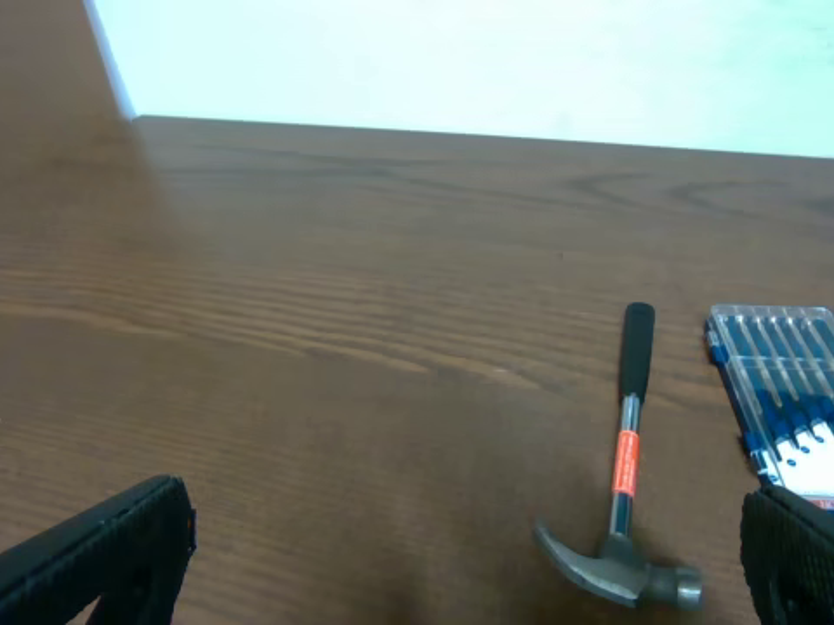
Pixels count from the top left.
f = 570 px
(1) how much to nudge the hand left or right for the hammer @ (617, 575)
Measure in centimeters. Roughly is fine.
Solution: 6 cm right.
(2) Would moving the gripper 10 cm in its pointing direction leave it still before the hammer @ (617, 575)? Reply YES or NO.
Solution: NO.
